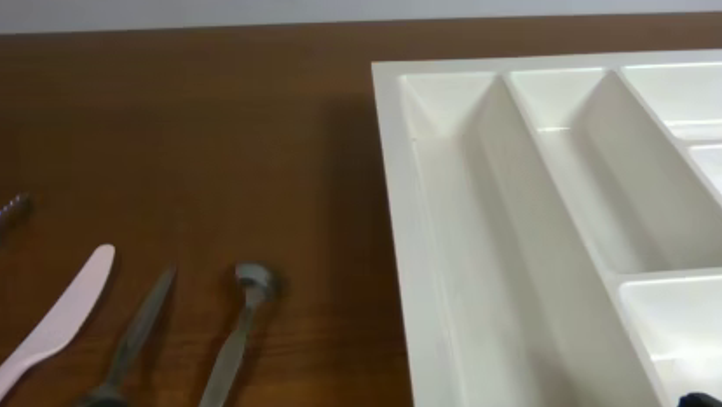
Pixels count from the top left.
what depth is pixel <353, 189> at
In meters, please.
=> 0.38 m
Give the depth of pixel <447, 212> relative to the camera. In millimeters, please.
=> 359 mm
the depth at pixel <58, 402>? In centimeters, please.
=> 27 cm
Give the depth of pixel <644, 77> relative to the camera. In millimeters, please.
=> 401 mm
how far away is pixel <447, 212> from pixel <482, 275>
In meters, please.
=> 0.06 m
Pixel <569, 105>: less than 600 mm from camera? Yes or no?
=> yes
